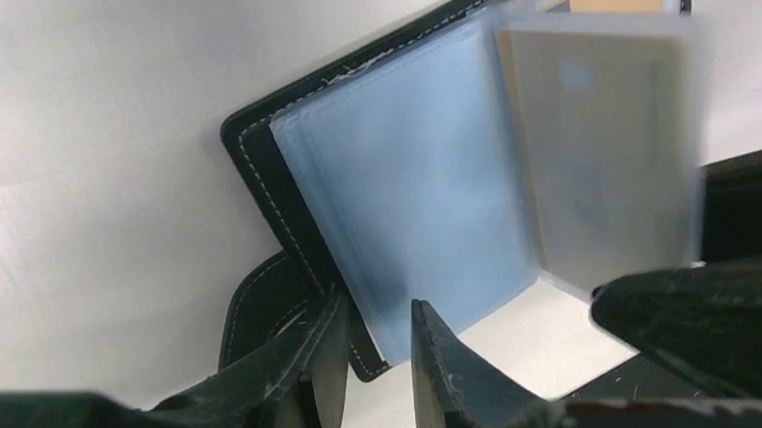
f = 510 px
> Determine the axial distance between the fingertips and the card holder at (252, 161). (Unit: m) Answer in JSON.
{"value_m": 0.015}
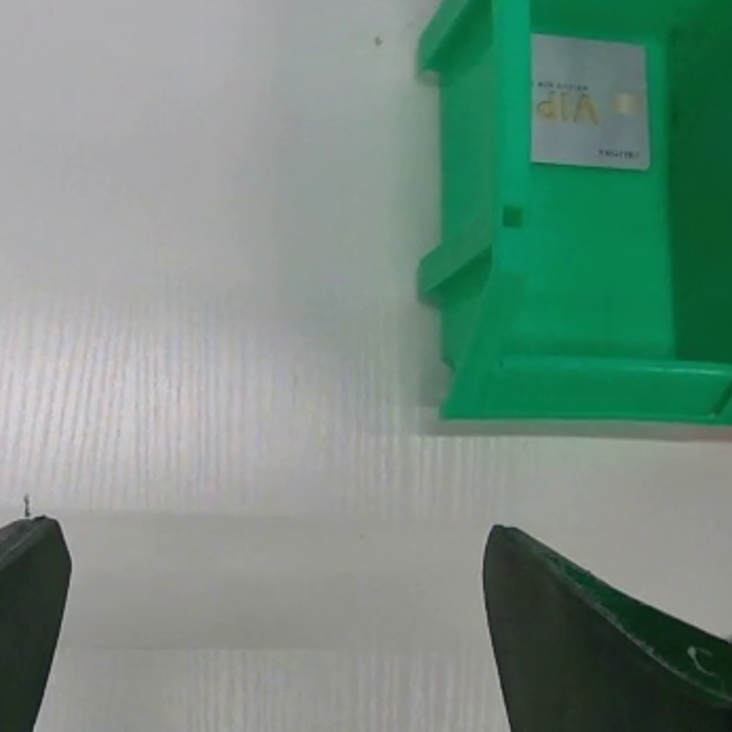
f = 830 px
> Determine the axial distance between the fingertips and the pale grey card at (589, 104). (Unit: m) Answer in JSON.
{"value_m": 0.237}
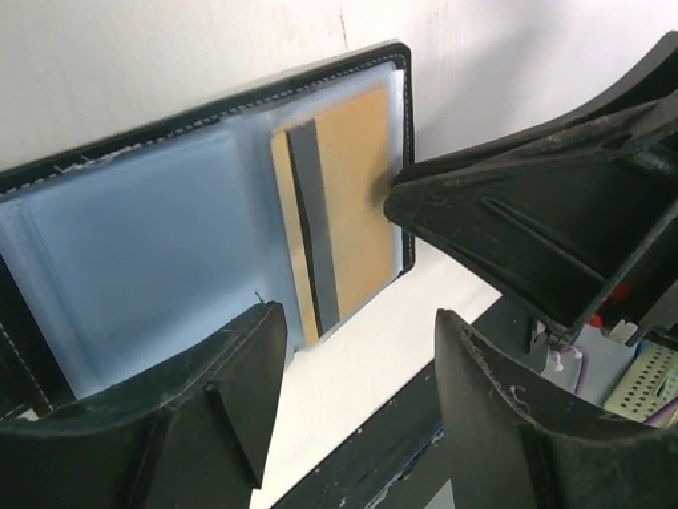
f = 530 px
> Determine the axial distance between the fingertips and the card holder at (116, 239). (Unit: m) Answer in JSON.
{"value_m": 0.009}
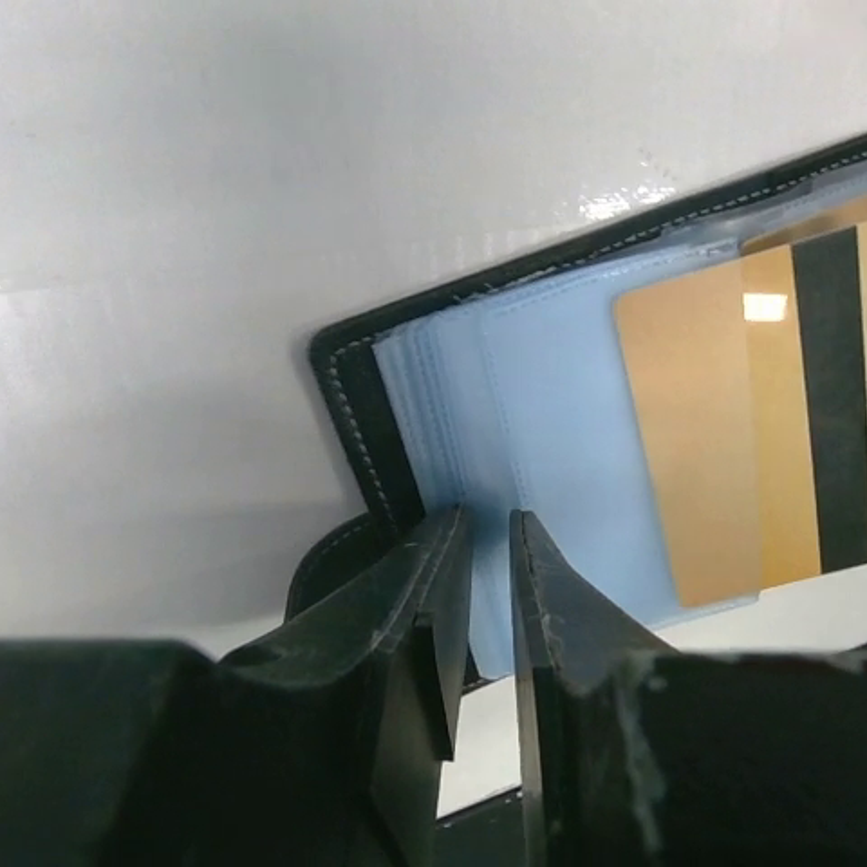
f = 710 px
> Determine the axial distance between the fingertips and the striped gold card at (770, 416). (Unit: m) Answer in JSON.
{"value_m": 0.021}
